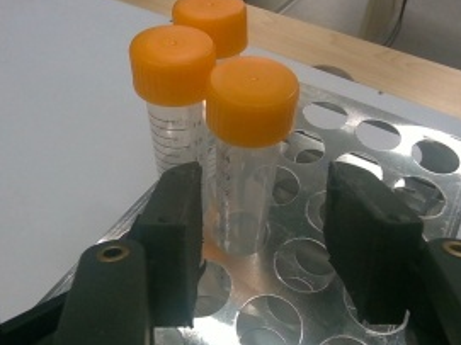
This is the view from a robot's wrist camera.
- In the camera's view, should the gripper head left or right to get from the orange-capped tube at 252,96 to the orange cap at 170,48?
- Left.
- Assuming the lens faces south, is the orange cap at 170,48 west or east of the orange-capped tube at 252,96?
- East.
